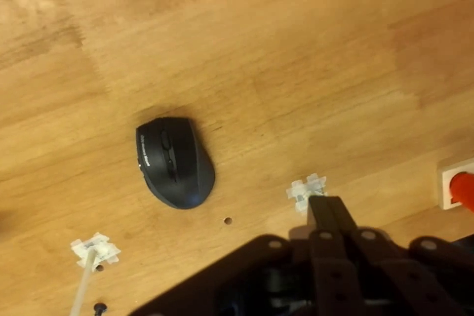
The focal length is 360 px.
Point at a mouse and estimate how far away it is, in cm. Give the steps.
Location: (173, 157)
Endpoints: (155, 119), (194, 206)
Size in pixels = sqrt((194 - 155)^2 + (206 - 119)^2) = 95 px
Physical size ≈ 9.8 cm
Depth = focal length * physical size / size in pixels = 360 * 9.8 / 95 = 37.1 cm
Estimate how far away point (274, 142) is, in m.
0.389
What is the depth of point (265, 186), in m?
0.409
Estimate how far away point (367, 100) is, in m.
0.385
